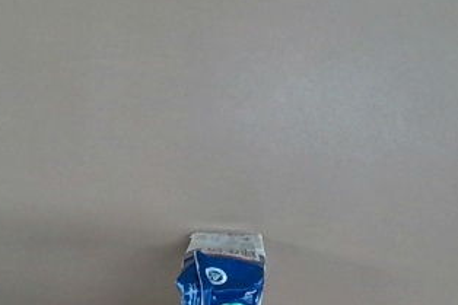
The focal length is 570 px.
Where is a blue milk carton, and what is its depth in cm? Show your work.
Pixel: (220, 283)
Opposite edges: (182, 297), (260, 302)
Size in pixels = √((260 - 182)² + (302 - 297)²) = 78 px
Actual size ≈ 5.8 cm
Depth = focal length · actual size / size in pixels = 570 · 5.8 / 78 = 42.4 cm
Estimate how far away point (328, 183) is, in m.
0.593
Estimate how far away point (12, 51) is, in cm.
57.3
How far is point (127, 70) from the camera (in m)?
0.576
